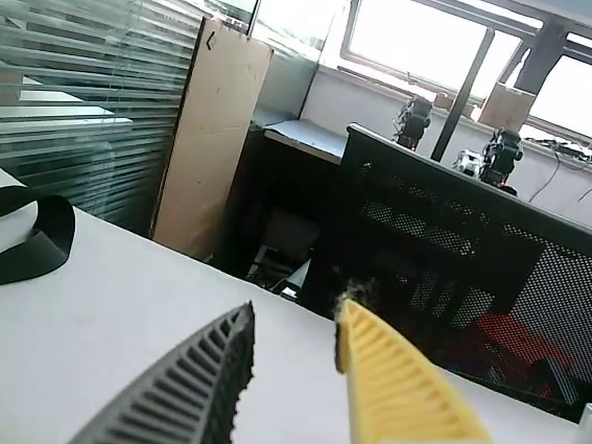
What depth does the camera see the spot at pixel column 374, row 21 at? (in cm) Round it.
182
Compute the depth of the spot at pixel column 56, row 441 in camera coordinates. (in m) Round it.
0.27
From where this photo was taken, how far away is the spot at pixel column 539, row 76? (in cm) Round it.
167
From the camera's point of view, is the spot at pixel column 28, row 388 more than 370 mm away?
no
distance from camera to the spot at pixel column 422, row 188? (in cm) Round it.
62
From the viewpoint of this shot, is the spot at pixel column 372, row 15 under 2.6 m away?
yes
